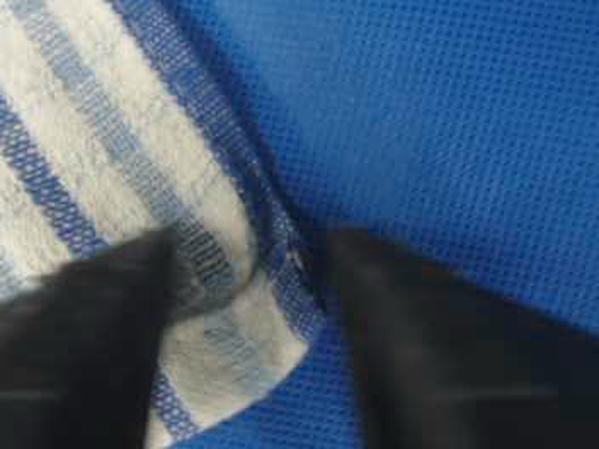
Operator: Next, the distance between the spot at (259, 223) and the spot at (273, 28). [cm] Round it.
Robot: 3 cm
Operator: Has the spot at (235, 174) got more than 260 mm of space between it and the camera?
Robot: no
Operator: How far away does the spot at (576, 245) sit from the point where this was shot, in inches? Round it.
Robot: 6 in
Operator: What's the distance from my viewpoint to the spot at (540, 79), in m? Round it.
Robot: 0.15 m
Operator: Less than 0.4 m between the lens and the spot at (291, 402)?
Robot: yes
